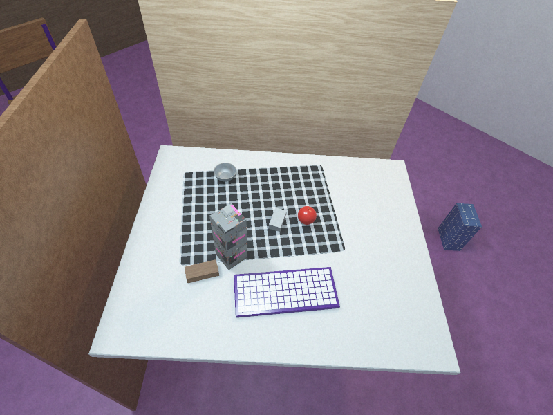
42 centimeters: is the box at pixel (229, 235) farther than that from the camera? Yep
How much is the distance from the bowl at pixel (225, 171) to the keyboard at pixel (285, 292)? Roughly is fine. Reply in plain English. Just about 53 centimeters.
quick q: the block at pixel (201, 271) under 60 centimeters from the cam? Nope
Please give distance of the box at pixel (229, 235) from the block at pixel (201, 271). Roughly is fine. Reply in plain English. Approximately 18 centimeters.
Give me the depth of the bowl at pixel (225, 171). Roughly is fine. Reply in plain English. I'd say 132 centimeters.
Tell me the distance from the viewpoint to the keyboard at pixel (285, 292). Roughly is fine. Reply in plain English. Roughly 103 centimeters.
